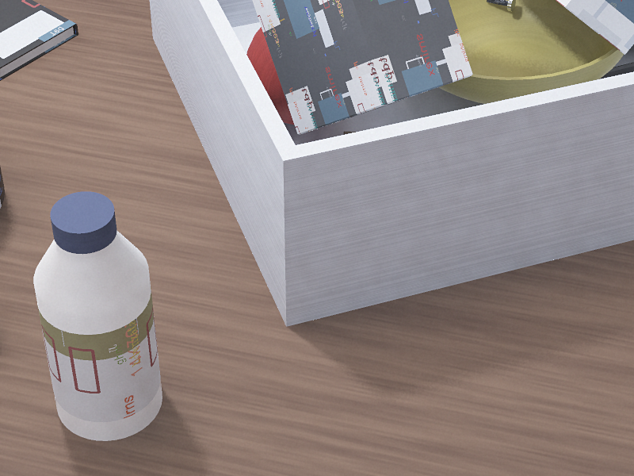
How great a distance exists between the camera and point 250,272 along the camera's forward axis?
2.746 ft

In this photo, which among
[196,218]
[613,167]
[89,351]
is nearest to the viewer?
[89,351]

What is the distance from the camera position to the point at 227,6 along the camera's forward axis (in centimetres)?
100.5

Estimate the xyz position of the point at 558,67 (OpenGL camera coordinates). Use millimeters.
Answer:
(160, 113, -951)

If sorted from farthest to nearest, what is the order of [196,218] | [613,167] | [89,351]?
1. [196,218]
2. [613,167]
3. [89,351]

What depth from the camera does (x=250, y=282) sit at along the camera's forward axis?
0.83 meters

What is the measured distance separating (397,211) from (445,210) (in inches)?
1.18

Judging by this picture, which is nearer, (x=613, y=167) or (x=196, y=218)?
(x=613, y=167)

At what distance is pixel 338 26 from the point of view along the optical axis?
800 mm

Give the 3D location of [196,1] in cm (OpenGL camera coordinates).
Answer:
(-7.1, 13.9, -84.1)

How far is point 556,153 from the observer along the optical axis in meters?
0.79

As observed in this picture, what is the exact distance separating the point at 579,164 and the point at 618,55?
12.7cm

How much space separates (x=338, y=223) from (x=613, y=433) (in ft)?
0.60

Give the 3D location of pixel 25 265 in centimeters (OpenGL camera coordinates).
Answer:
(-17.1, -1.6, -84.1)

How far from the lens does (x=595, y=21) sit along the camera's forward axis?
2.825 ft

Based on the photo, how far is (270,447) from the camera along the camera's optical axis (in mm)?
741

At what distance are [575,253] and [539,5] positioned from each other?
22.3cm

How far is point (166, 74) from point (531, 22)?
25.4cm

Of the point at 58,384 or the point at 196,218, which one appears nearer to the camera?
the point at 58,384

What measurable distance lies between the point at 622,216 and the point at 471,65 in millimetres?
177

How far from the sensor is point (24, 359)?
786 mm

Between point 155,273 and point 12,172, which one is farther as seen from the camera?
point 12,172

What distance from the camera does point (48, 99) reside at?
0.96 metres
